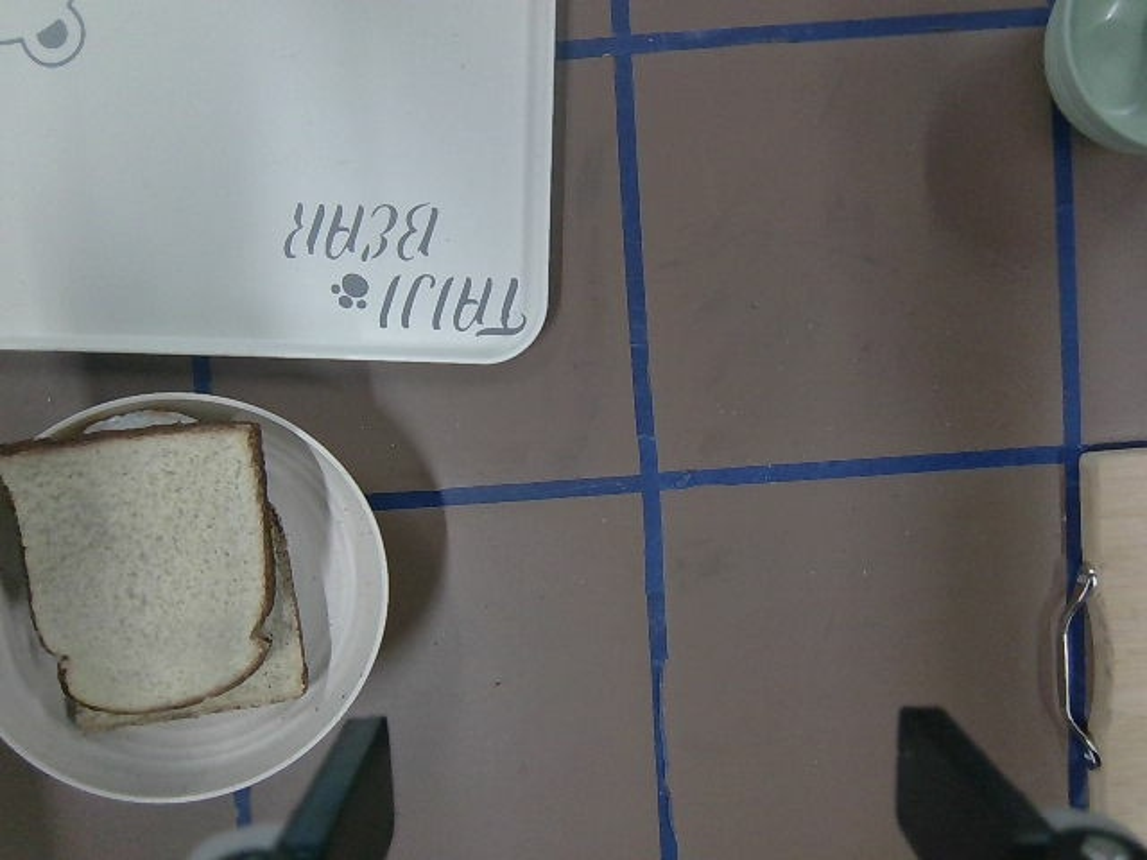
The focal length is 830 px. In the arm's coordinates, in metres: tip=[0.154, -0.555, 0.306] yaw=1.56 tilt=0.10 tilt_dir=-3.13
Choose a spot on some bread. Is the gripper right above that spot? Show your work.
Bread: at (146, 524)
Where the gripper would land: (602, 529)
Gap right in the picture ≈ -0.227 m
Gap up in the picture ≈ 0.015 m
Picture right, in the arm's axes = (cos(yaw), sin(yaw)) = (cos(1.56), sin(1.56)) = (0.011, 1.000)
Picture up, in the arm's axes = (-sin(yaw), cos(yaw)) = (-1.000, 0.011)
Move = gap right · picture right + gap up · picture up = -0.227 · (0.011, 1.000) + 0.015 · (-1.000, 0.011) = (-0.017, -0.227) m
New position = tip + move = (0.154, -0.555) + (-0.017, -0.227) = (0.137, -0.782) m
Length of the move = √((-0.017)² + (-0.227)²) = 0.228 m
Lined up (within 0.02 m)? 0.228 ≥ 0.02, so no
